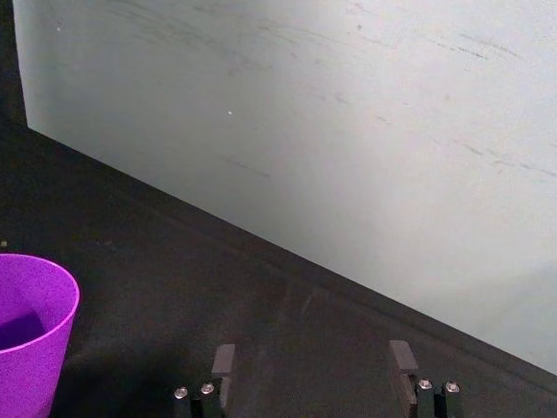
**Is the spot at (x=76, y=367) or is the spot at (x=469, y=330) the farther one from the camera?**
The spot at (x=469, y=330).

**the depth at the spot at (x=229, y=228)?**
17.1 in.

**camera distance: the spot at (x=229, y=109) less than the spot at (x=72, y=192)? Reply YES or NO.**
NO.

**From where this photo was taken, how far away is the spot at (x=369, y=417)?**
10.7 in.

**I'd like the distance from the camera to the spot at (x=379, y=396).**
11.4 in.

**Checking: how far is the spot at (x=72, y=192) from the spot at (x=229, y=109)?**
14.7 in.

